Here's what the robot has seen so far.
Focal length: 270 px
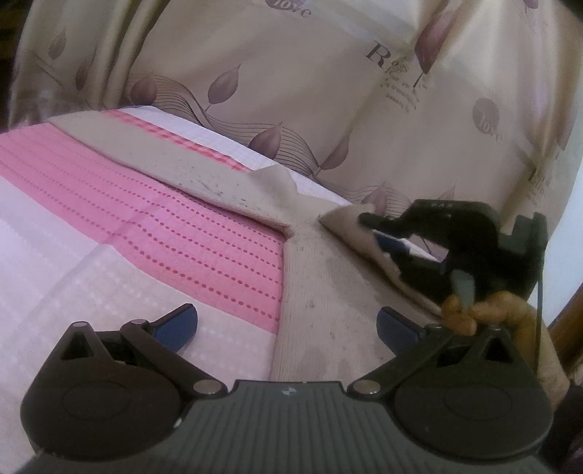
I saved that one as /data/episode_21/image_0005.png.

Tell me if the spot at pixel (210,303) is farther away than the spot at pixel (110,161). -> No.
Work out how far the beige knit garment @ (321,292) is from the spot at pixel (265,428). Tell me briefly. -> ~19.6 centimeters
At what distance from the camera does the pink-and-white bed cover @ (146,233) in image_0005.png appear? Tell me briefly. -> Maybe 19.1 centimeters.
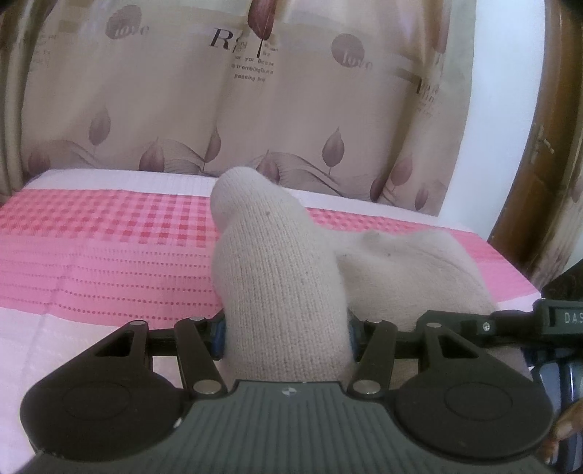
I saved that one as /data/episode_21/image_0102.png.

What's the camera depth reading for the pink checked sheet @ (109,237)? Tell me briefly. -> 28.6 centimeters.
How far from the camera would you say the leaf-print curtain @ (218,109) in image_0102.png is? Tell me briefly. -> The leaf-print curtain @ (218,109) in image_0102.png sits about 43.6 centimeters away.
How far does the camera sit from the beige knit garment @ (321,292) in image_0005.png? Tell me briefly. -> Estimated at 24.1 centimeters.
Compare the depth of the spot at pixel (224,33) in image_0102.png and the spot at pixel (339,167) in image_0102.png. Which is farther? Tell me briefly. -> The spot at pixel (339,167) in image_0102.png, it's more distant.
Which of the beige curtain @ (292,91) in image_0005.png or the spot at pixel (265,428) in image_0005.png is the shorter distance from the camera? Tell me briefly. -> The spot at pixel (265,428) in image_0005.png is closer.
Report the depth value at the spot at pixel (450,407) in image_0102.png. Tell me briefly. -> 4.8 centimeters.
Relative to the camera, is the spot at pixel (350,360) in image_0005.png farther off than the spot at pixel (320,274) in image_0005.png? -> No.
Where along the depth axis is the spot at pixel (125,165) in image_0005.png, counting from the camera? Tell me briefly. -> Estimated at 24.8 centimeters.
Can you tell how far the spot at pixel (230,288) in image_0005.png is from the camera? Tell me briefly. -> 19.4 centimeters, roughly.
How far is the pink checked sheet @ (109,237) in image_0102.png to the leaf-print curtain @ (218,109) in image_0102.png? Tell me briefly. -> That's roughly 29.2 centimeters.
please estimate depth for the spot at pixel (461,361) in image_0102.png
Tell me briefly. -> Roughly 6.4 centimeters from the viewpoint.
